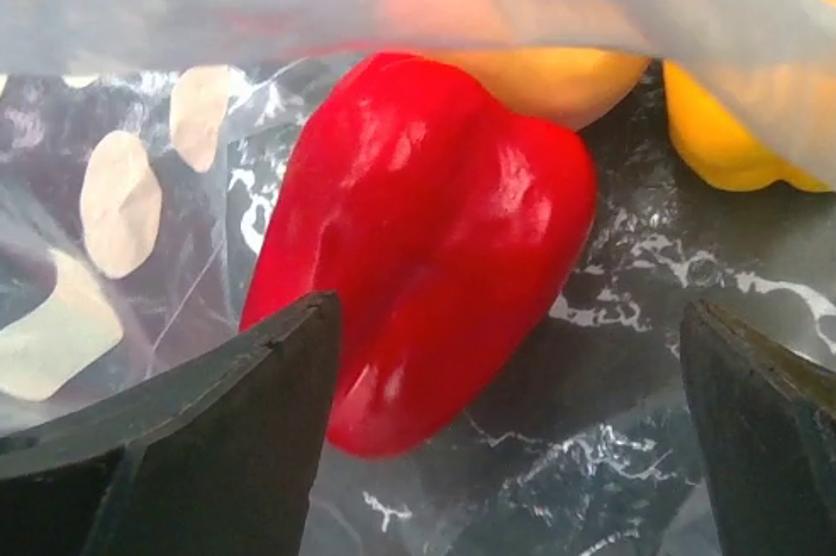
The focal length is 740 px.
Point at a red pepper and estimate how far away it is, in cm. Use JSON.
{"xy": [424, 246], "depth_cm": 17.5}
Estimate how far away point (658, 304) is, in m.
0.214
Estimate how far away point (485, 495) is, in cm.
21.2
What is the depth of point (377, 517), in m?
0.216
